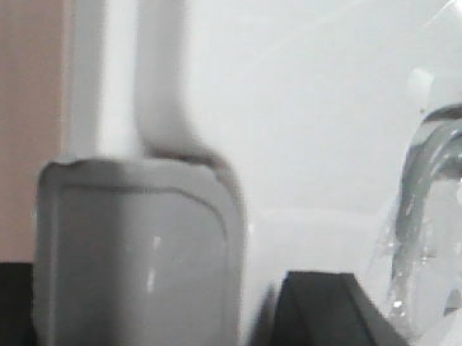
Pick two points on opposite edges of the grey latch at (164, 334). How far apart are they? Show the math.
Real span ≈ 3.1 cm
Edges: (43, 331), (236, 336)
Span in the image = √((236 − 43)² + (336 − 331)²) = 193 px
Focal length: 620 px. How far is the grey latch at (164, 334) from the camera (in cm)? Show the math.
Depth = focal length × real span / span in the image = 620 × 3.1 / 193 = 10.0 cm
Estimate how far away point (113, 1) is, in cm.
10.9
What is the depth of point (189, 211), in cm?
9.6
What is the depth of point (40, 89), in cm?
12.3
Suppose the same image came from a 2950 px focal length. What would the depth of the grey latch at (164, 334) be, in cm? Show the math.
Depth = focal length × real span / span in the image = 2950 × 3.1 / 193 = 47.4 cm
